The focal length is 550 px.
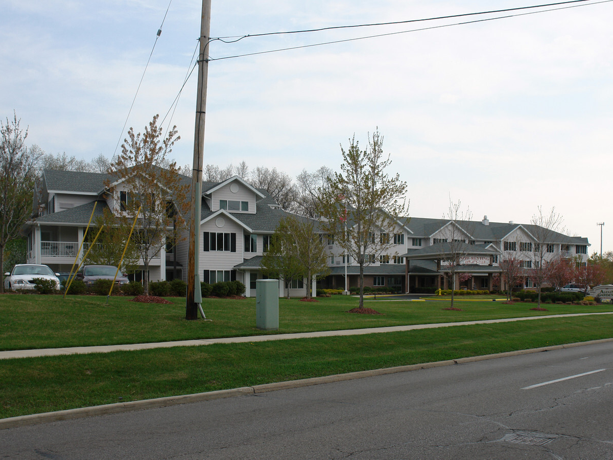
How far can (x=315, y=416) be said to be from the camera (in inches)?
310

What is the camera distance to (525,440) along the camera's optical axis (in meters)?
6.54

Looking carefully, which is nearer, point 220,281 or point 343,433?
point 343,433

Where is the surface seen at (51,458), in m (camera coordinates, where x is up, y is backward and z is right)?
(-2.50, -5.99, -2.79)

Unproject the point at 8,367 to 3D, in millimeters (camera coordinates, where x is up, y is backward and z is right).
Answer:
(-2404, -9592, -5224)

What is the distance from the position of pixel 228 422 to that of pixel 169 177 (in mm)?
16701

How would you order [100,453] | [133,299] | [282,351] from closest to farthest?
[100,453] < [282,351] < [133,299]

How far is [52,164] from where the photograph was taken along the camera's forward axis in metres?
69.3

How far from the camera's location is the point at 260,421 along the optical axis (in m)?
7.60

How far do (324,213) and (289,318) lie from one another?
5961mm

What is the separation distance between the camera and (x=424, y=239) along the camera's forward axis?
68.7 meters

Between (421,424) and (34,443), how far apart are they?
4.87 m

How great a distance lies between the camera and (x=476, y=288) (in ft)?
216

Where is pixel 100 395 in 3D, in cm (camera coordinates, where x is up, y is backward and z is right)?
(-265, -878, -330)

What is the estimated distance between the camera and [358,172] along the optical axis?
2380 cm

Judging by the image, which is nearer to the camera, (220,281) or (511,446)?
(511,446)

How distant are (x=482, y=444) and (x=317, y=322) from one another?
1295cm

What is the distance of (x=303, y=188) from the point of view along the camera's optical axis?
76.6m

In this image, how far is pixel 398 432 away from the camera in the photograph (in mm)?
6952

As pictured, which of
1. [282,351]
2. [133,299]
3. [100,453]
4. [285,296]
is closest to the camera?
[100,453]

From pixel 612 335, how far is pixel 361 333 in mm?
10942

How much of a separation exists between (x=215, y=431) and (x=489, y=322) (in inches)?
663

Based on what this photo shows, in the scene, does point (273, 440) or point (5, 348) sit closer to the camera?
point (273, 440)
